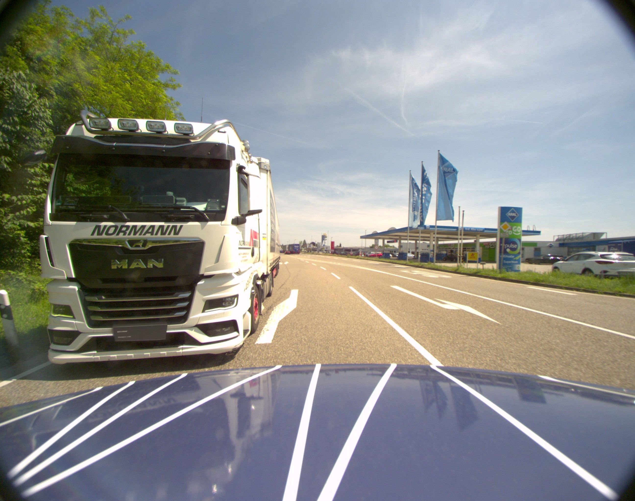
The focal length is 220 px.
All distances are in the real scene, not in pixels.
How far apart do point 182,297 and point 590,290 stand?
12495 mm

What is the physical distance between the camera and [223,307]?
9.93 ft

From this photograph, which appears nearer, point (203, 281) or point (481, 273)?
point (203, 281)

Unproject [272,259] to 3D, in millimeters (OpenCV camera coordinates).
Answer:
(-1541, 214, 7343)

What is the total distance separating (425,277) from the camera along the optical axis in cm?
1297

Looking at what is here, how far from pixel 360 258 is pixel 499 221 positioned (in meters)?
25.0

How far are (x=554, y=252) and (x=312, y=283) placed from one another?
4900 cm

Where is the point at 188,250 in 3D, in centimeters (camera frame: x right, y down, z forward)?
(-170, -3, 290)

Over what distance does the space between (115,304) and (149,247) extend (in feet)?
3.11

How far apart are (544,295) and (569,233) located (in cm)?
5672

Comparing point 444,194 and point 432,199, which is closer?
point 444,194

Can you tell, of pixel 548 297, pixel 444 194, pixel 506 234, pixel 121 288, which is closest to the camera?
pixel 121 288

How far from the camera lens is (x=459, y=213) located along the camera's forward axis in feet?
53.8

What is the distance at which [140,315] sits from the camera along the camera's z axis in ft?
9.46

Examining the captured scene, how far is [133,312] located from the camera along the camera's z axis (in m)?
2.88

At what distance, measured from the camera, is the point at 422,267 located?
18.4 meters

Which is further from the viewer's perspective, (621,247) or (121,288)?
(621,247)

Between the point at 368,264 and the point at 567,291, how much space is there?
55.8 ft

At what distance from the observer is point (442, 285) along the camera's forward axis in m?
10.1

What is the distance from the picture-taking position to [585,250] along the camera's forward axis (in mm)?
31915

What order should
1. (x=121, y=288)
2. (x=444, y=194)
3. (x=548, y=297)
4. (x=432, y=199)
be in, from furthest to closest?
(x=432, y=199), (x=444, y=194), (x=548, y=297), (x=121, y=288)

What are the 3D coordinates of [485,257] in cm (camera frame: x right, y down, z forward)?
(3344, 89, 4473)

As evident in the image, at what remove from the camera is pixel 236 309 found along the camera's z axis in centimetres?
320
